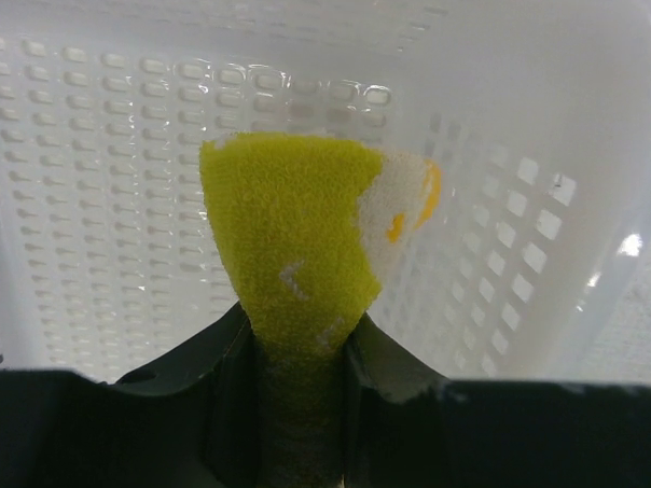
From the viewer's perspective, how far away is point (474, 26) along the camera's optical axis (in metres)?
0.173

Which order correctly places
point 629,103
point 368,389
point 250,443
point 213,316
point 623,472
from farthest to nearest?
1. point 213,316
2. point 629,103
3. point 250,443
4. point 368,389
5. point 623,472

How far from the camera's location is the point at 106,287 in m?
0.226

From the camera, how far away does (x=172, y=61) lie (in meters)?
0.175

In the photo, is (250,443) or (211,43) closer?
(250,443)

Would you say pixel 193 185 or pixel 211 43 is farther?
pixel 193 185

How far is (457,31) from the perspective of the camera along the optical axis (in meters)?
0.173

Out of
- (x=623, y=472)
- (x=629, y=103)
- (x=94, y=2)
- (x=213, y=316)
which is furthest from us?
(x=213, y=316)

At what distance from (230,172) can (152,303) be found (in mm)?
166

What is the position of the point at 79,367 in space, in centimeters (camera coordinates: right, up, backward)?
(-14.9, -7.5, -25.1)

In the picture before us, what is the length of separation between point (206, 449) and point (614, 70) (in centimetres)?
21.3

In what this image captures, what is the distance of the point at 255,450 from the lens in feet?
0.353

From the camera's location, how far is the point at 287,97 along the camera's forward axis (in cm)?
18.3

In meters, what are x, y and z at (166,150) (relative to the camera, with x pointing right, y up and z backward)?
(-0.073, 0.043, -0.192)

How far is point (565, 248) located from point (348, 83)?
0.142 m

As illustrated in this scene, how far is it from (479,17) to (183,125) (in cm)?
13.2

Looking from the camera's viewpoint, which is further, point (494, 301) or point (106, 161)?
point (494, 301)

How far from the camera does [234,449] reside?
0.276 ft

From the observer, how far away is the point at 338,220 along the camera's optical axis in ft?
0.297

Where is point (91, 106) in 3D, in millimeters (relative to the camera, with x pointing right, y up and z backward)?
(-103, 60, -183)

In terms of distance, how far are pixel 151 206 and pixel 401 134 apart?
12.4cm

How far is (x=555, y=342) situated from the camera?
0.834ft

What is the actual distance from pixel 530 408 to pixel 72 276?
243 mm
